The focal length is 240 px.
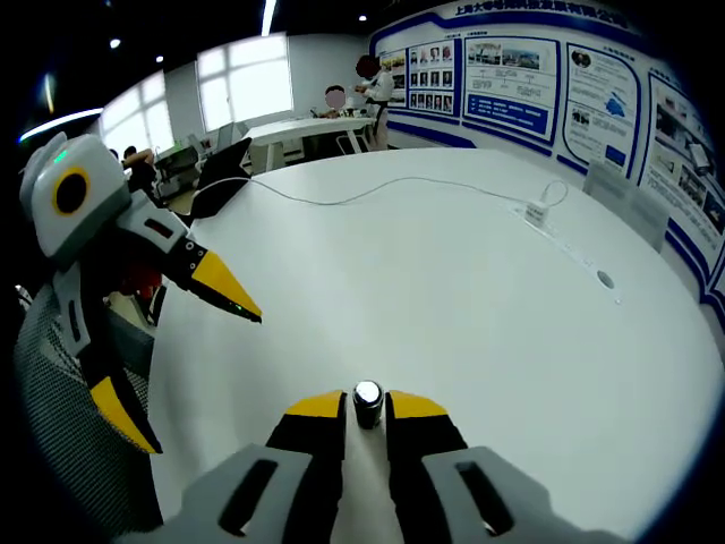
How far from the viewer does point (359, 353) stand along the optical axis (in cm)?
18.5

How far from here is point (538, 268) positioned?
0.255 metres

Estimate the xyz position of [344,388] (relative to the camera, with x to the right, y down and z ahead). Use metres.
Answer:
(-0.017, 0.080, 0.163)

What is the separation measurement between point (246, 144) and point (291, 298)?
497 mm

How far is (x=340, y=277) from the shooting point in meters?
0.252

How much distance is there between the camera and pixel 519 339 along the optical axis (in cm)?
18.3

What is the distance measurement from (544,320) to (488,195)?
1.041 feet

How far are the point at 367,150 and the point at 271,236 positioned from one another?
2250 millimetres

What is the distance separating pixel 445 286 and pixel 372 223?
5.79 inches

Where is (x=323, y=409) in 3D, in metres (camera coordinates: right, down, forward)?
(-0.017, 0.051, 0.082)

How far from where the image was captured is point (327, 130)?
1742 mm

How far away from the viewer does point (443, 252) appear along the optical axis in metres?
0.279

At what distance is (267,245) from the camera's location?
0.992ft

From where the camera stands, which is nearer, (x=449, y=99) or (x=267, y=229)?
(x=267, y=229)

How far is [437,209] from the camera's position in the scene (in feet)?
1.199

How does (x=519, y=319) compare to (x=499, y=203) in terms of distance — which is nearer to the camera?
(x=519, y=319)

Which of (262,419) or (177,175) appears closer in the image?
(262,419)

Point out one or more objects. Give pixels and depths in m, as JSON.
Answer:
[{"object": "pin", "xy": [368, 394], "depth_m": 0.104}]
